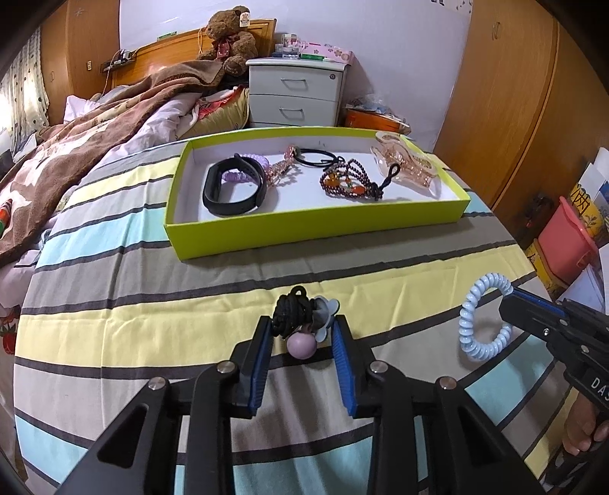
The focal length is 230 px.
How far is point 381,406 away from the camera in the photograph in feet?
0.196

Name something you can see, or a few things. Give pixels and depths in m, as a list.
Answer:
- green tray [316,229]: 0.169 m
- purple ball [302,346]: 0.109 m
- striped bed sheet [152,297]: 0.137 m

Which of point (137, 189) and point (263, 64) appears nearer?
point (137, 189)

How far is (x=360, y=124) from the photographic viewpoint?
1032 mm

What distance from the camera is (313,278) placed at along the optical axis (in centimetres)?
15.9

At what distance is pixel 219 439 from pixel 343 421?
0.269ft

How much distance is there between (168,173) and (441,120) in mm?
1512

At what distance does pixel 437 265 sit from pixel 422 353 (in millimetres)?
83

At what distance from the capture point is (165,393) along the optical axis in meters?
0.061

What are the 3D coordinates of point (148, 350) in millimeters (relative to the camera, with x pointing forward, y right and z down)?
(115, -94, 55)

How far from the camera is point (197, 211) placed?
188 millimetres

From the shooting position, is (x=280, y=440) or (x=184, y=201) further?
(x=184, y=201)

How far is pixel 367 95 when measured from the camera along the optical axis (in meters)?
0.998

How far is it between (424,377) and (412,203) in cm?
13.1

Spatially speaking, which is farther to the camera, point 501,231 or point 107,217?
point 501,231

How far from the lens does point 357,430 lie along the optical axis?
10.0 centimetres

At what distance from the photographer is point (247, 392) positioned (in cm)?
7.0

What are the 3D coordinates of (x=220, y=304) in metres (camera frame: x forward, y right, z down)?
(0.140, -0.051, 0.027)
